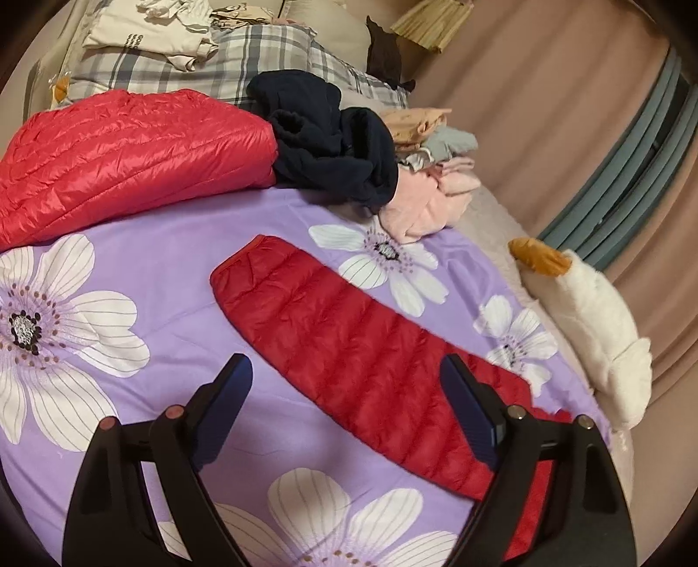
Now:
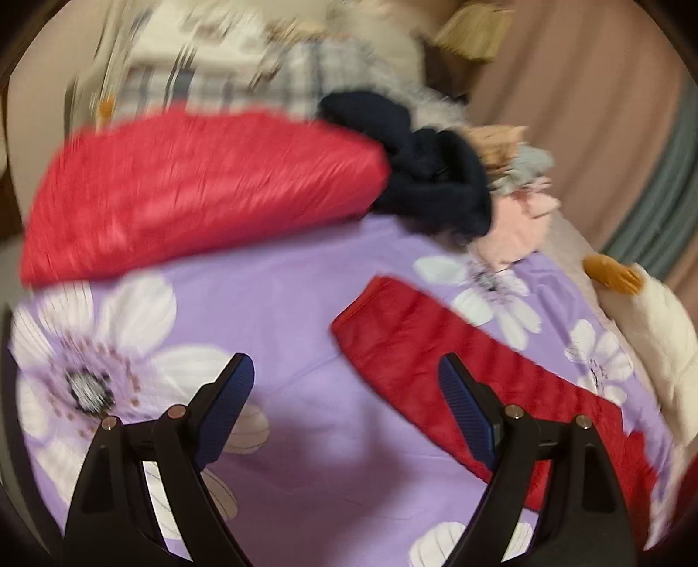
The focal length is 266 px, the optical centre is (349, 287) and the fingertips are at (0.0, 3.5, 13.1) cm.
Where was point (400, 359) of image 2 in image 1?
[264, 306]
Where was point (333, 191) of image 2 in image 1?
[224, 162]
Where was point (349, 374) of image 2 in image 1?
[221, 318]
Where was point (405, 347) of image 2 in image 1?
[270, 296]
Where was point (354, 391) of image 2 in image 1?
[223, 332]
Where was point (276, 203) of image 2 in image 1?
[175, 172]
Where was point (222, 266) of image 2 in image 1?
[132, 227]
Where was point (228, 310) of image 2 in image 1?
[131, 263]
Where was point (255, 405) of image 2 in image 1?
[140, 340]
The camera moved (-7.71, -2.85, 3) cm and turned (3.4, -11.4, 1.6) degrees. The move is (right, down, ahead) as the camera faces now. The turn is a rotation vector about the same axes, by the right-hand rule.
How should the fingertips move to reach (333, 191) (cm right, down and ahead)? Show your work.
In image 1: (224, 162)
Lens distortion: too large to triangulate
Depth by eye ≈ 26.2 cm
Right of the camera ≈ -1.6 cm
Down from the camera ≈ -9.9 cm
Offset = (right, down, depth) − fingertips = (-1.6, -9.9, 26.2) − (0.0, 3.5, 13.1) = (-1.6, -13.4, 13.1) cm
Is that point where the fingertips would close? no
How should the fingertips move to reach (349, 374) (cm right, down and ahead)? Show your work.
In image 1: (221, 318)
Lens distortion: too large to triangulate
Depth by eye ≈ 22.9 cm
Right of the camera ≈ 0.0 cm
Down from the camera ≈ 7.8 cm
Offset = (right, down, depth) − fingertips = (0.0, 7.8, 22.9) − (0.0, 3.5, 13.1) = (0.0, 4.3, 9.8) cm
Is that point where the fingertips would close? no
